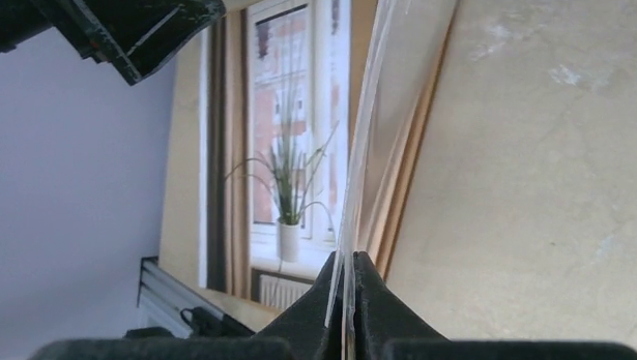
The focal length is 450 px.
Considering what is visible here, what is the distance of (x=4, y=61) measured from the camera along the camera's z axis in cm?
64.4

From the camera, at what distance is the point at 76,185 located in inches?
28.99

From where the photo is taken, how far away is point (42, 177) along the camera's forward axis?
70.2 cm

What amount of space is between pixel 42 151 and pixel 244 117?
1.038 ft

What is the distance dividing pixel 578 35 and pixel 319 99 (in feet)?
0.900

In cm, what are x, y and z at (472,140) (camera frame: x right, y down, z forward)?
(13.7, -3.5, 39.2)

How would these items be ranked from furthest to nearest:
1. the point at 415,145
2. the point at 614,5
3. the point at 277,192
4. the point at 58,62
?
the point at 58,62, the point at 277,192, the point at 415,145, the point at 614,5

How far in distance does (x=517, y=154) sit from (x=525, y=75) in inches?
2.56

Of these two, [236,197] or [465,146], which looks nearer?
[465,146]

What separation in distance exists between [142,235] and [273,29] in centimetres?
46.2

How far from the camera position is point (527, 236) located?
35.4 centimetres

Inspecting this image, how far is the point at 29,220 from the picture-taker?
0.701 m

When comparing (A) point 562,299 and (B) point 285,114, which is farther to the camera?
(B) point 285,114

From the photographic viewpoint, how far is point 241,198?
2.063ft

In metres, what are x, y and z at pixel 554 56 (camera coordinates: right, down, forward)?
(0.185, -0.097, 0.345)

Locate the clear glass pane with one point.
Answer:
(373, 113)

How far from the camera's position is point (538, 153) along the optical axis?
351 millimetres

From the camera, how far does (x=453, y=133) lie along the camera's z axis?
1.331 feet
